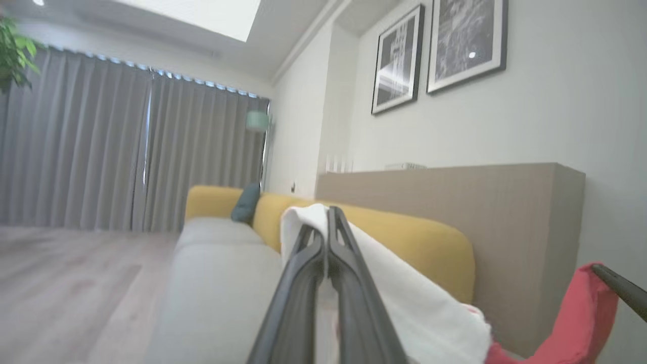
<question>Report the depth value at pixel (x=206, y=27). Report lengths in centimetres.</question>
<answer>257.0 cm</answer>
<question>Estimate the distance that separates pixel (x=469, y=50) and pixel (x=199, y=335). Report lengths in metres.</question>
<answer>1.579 m</answer>
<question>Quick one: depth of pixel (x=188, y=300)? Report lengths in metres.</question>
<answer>0.758 m</answer>
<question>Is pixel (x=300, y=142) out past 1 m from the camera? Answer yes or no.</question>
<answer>Yes</answer>
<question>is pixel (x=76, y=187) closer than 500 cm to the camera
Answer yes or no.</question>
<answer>Yes</answer>
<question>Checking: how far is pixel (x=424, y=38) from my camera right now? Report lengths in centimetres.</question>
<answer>149.4 cm</answer>
